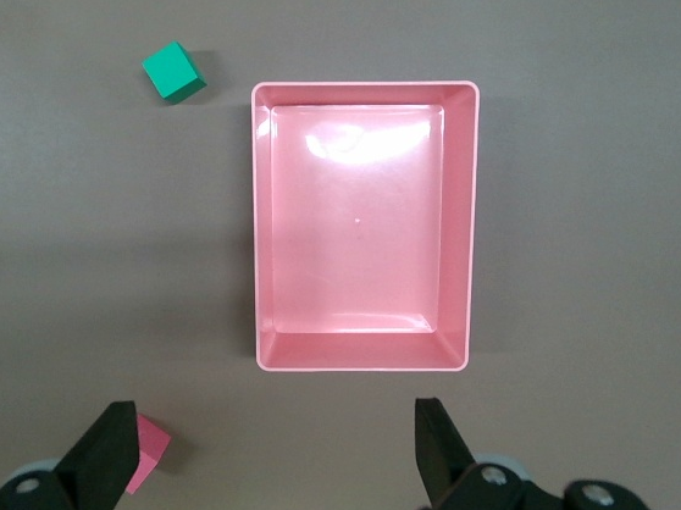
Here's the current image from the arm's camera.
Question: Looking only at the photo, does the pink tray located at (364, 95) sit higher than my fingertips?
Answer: yes

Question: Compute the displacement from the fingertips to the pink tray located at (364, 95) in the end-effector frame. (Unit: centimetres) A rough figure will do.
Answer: right 8; up 17; forward 40

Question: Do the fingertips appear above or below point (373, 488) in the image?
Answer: above

